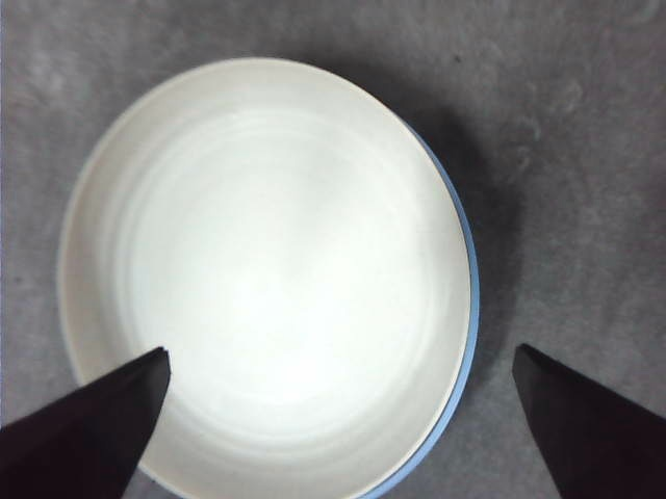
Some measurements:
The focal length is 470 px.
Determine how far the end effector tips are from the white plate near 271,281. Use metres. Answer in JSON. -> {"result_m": 0.120}
